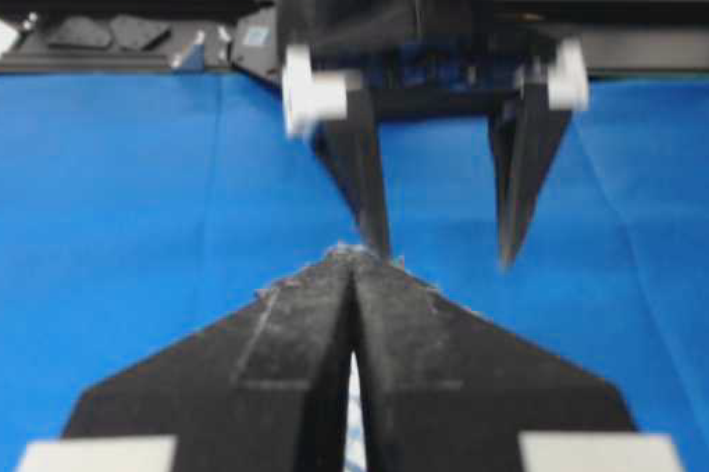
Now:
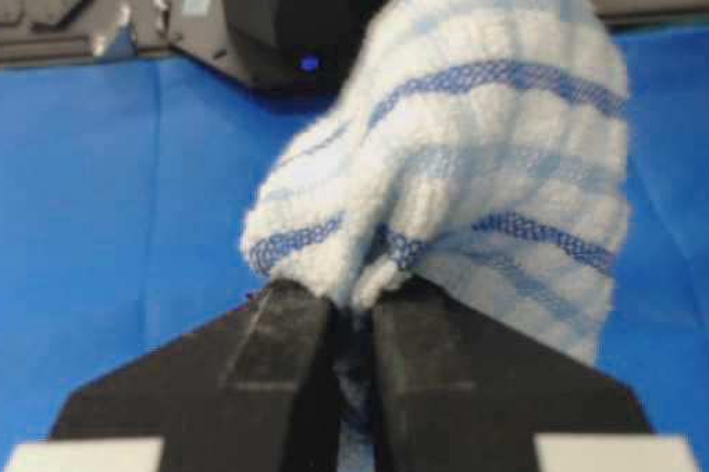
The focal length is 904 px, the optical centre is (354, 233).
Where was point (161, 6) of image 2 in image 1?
[226, 39]
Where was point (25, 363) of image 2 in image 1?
[107, 261]
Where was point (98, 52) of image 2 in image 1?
[174, 65]
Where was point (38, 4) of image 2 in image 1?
[125, 36]
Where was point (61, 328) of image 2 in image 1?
[136, 241]
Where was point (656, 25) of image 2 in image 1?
[620, 79]
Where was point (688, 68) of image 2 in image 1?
[642, 108]
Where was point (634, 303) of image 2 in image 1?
[585, 254]
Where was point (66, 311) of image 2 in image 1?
[140, 231]
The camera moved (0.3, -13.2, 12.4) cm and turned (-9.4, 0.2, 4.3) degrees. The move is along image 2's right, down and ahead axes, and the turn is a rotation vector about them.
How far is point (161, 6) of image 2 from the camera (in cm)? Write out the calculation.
In image 1: (226, 39)
Lens distortion: small
Corrected for the turn = (226, 39) rotated by (9.4, -0.2, -4.3) degrees = (196, -112)
Disparity in y = -112 - 6 = -118 px
Pixels from centre = -112 - 233 = -345 px
Depth = (focal length * move down - pixels from centre * move ahead) / disparity = (904 * (-13.2) - (-345) * 12.4) / (-118) = (-11932.8 - (-4278)) / (-118) = -7654.8 / (-118) = 64.9 cm
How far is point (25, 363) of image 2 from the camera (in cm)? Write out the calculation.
In image 1: (107, 261)
Lens distortion: small
Corrected for the turn = (107, 261) rotated by (9.4, -0.2, -4.3) degrees = (99, 131)
Disparity in y = 131 - 363 = -232 px
Pixels from centre = 131 - 233 = -102 px
Depth = (focal length * move down - pixels from centre * move ahead) / disparity = (904 * (-13.2) - (-102) * 12.4) / (-232) = (-11932.8 - (-1264.8)) / (-232) = -10668 / (-232) = 46.0 cm
